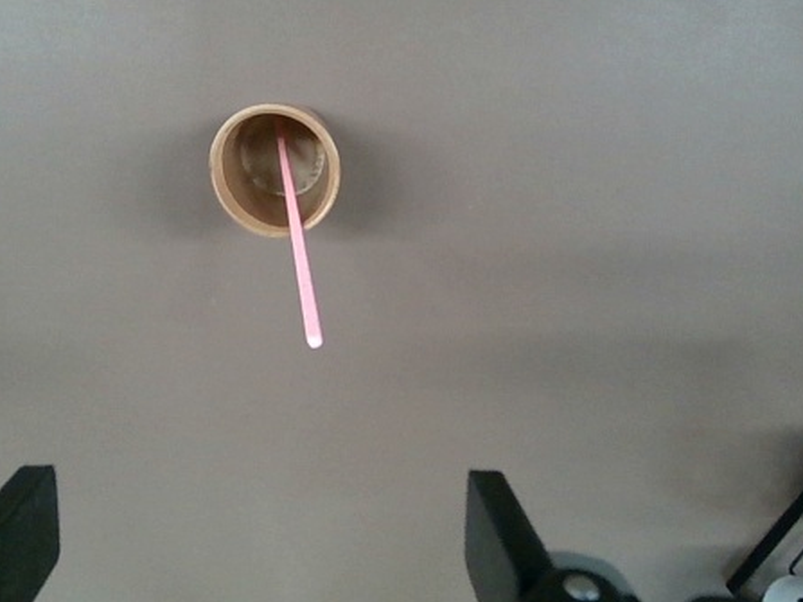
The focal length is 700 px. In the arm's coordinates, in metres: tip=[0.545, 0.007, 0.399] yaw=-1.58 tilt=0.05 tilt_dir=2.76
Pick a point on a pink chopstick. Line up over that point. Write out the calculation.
Pink chopstick: at (297, 220)
Going straight down, the gripper lands at: (306, 223)
Error right in the image: about -0.002 m
Error up in the image: about 0.021 m
Image right, in the arm's axes = (cos(yaw), sin(yaw)) = (cos(-1.58), sin(-1.58)) = (-0.009, -1.000)
Image up, in the arm's axes = (-sin(yaw), cos(yaw)) = (1.000, -0.009)
Move = error right * image right + error up * image up = -0.002 * (-0.009, -1.000) + 0.021 * (1.000, -0.009) = (0.021, 0.002) m
New position = tip + move = (0.545, 0.007) + (0.021, 0.002) = (0.566, 0.009) m
Distance to move = sqrt(0.021^2 + 0.002^2) = 0.021 m
Lined up to begin with (within 0.02 m)? 0.021 >= 0.02, so no
